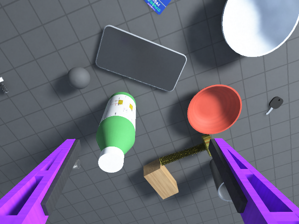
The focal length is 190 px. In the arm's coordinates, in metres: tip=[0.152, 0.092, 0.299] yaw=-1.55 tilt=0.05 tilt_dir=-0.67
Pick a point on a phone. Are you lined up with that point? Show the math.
Phone: at (139, 58)
Spot straight below the gripper: (140, 57)
Offset right in the picture ≈ -0.001 m
Offset up in the picture ≈ -0.002 m
Picture right, in the arm's axes = (cos(yaw), sin(yaw)) = (cos(-1.55), sin(-1.55)) = (0.021, -1.000)
Picture up, in the arm's axes = (-sin(yaw), cos(yaw)) = (1.000, 0.021)
Move = offset right × picture right + offset up × picture up = -0.001 × (0.021, -1.000) + (-0.002) × (1.000, 0.021) = (-0.002, 0.001) m
New position = tip + move = (0.152, 0.092) + (-0.002, 0.001) = (0.150, 0.093) m
Distance to move = √((-0.002)² + 0.001²) = 0.002 m
Lined up (within 0.02 m)? 0.002 < 0.02, so yes
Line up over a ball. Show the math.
Ball: at (78, 78)
Spot straight below the gripper: (140, 57)
Offset right in the picture ≈ -0.105 m
Offset up in the picture ≈ -0.029 m
Picture right, in the arm's axes = (cos(yaw), sin(yaw)) = (cos(-1.55), sin(-1.55)) = (0.021, -1.000)
Picture up, in the arm's axes = (-sin(yaw), cos(yaw)) = (1.000, 0.021)
Move = offset right × picture right + offset up × picture up = -0.105 × (0.021, -1.000) + (-0.029) × (1.000, 0.021) = (-0.031, 0.104) m
New position = tip + move = (0.152, 0.092) + (-0.031, 0.104) = (0.121, 0.196) m
Distance to move = √((-0.031)² + 0.104²) = 0.109 m
Lined up before moving (within 0.02 m)? 0.109 ≥ 0.02, so no
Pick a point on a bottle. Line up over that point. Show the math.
Bottle: at (116, 131)
Spot straight below the gripper: (140, 57)
Offset right in the picture ≈ -0.034 m
Offset up in the picture ≈ -0.074 m
Picture right, in the arm's axes = (cos(yaw), sin(yaw)) = (cos(-1.55), sin(-1.55)) = (0.021, -1.000)
Picture up, in the arm's axes = (-sin(yaw), cos(yaw)) = (1.000, 0.021)
Move = offset right × picture right + offset up × picture up = -0.034 × (0.021, -1.000) + (-0.074) × (1.000, 0.021) = (-0.075, 0.032) m
New position = tip + move = (0.152, 0.092) + (-0.075, 0.032) = (0.077, 0.124) m
Distance to move = √((-0.075)² + 0.032²) = 0.082 m
Lined up before moving (within 0.02 m)? 0.082 ≥ 0.02, so no
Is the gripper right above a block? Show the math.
Block: at (160, 179)
Spot straight below the gripper: (140, 57)
Offset right in the picture ≈ 0.043 m
Offset up in the picture ≈ -0.269 m
Picture right, in the arm's axes = (cos(yaw), sin(yaw)) = (cos(-1.55), sin(-1.55)) = (0.021, -1.000)
Picture up, in the arm's axes = (-sin(yaw), cos(yaw)) = (1.000, 0.021)
Move = offset right × picture right + offset up × picture up = 0.043 × (0.021, -1.000) + (-0.269) × (1.000, 0.021) = (-0.268, -0.049) m
New position = tip + move = (0.152, 0.092) + (-0.268, -0.049) = (-0.116, 0.043) m
Distance to move = √((-0.268)² + (-0.049)²) = 0.272 m
Lined up (within 0.02 m)? 0.272 ≥ 0.02, so no
